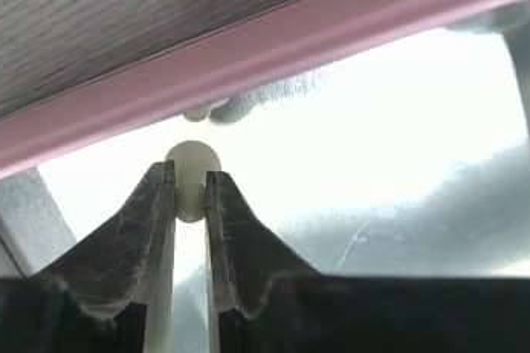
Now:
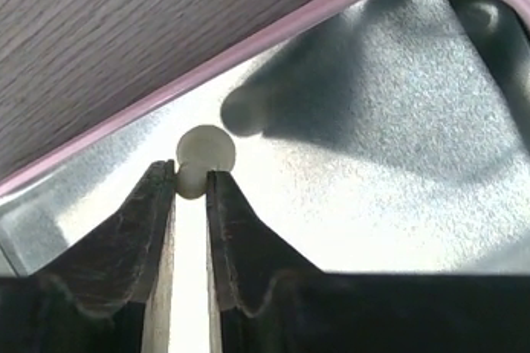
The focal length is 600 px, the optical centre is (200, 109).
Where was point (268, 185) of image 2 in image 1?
[278, 148]
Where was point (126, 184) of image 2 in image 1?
[124, 136]
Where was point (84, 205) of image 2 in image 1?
[75, 155]
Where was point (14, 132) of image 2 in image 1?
out of view
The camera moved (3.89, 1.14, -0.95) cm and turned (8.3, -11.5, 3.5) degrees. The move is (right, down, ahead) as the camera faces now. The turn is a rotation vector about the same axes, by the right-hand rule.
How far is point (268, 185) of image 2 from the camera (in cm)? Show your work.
Match in image 1: (278, 148)
Lens distortion: small
Without the rotation = (278, 148) rotated by (-8.3, 11.5, -3.5) degrees = (414, 232)
Shift in x = 414 - 268 = 146 px
Pixels from centre = 414 - 200 = 214 px
Depth = (focal length · move right - pixels from centre · move ahead) / shift = (600 · 3.89 - 214 · (-0.95)) / 146 = (2334 - (-203.3)) / 146 = 2537.3 / 146 = 17.4 cm
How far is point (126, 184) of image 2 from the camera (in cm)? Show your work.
Match in image 1: (124, 136)
Lens distortion: small
Without the rotation = (124, 136) rotated by (-8.3, 11.5, -3.5) degrees = (249, 225)
Shift in x = 249 - 126 = 123 px
Pixels from centre = 249 - 200 = 49 px
Depth = (focal length · move right - pixels from centre · move ahead) / shift = (600 · 3.89 - 49 · (-0.95)) / 123 = (2334 - (-46.55)) / 123 = 2380.55 / 123 = 19.4 cm
